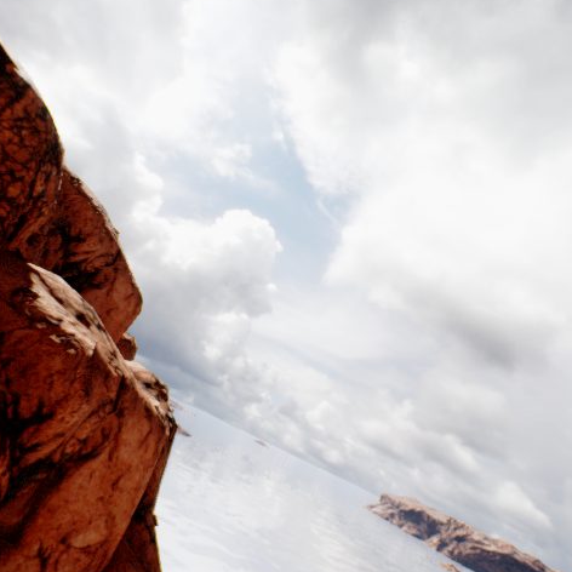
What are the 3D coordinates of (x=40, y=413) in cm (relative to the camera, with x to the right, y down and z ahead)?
(-817, 420, 1267)

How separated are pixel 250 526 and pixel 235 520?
9.60 feet

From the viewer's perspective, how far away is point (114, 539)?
1956 cm

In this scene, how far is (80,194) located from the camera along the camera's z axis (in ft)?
84.2

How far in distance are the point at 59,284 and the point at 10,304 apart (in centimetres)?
524

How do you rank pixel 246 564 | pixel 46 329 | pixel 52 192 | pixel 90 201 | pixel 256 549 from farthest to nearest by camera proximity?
pixel 256 549 → pixel 246 564 → pixel 90 201 → pixel 52 192 → pixel 46 329

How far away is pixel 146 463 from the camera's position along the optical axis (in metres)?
21.8

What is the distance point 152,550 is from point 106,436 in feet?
50.4

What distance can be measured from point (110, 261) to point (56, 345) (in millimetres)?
18218

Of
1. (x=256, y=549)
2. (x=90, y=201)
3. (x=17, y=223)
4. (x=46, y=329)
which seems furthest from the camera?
(x=256, y=549)

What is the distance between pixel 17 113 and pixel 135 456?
16.8 metres

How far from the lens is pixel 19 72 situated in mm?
12835

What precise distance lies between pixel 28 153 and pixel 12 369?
764 cm

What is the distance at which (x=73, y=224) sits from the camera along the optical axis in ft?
81.8

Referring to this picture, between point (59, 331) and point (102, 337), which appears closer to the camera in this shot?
point (59, 331)

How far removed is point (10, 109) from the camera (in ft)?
41.6

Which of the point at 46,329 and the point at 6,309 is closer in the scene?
the point at 6,309

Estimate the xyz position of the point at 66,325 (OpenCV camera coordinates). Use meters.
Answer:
(-8.28, 1.44, 14.22)

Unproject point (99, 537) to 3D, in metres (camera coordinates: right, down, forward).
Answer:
(-8.93, 11.92, 18.55)

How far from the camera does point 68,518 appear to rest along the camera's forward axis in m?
16.6

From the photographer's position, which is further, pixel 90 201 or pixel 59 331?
pixel 90 201

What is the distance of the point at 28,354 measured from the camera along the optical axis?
40.6 feet

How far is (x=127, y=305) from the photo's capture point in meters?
34.3
